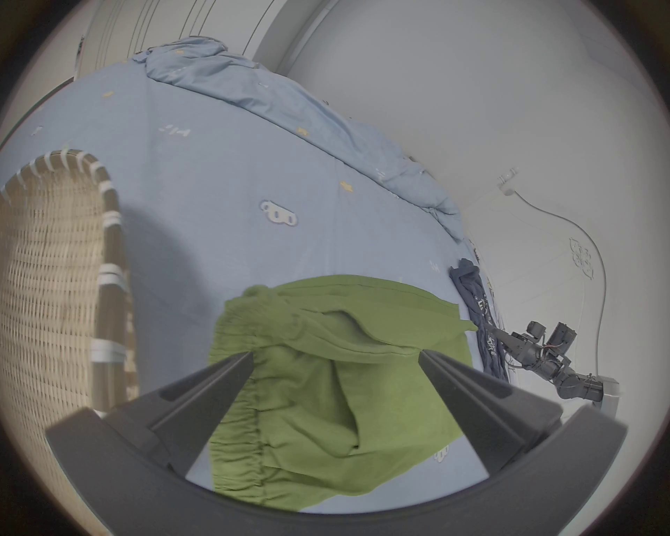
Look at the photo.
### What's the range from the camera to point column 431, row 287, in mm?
Maybe 383 mm.

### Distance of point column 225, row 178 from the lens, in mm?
About 196 mm.

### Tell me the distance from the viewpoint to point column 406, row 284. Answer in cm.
It's roughly 29.9 cm from the lens.

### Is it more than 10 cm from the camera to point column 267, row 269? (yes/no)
yes

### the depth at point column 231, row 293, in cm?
14.9 cm.

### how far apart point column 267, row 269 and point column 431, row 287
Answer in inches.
That's roughly 14.1 in.

